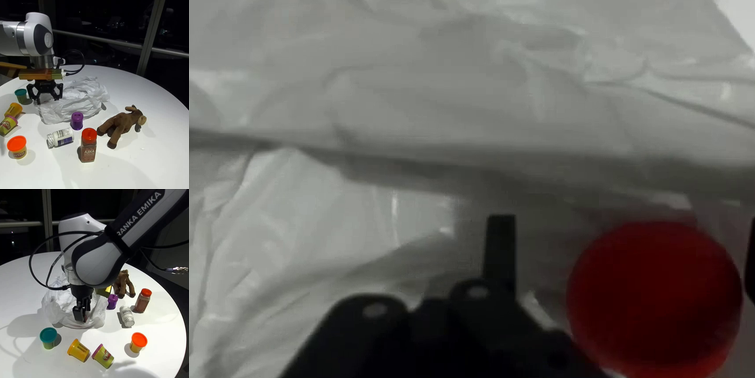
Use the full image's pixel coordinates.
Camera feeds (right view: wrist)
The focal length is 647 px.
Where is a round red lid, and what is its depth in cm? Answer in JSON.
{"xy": [655, 305], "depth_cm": 15.8}
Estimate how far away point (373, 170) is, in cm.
18.8
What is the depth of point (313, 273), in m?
0.189
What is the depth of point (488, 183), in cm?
18.7
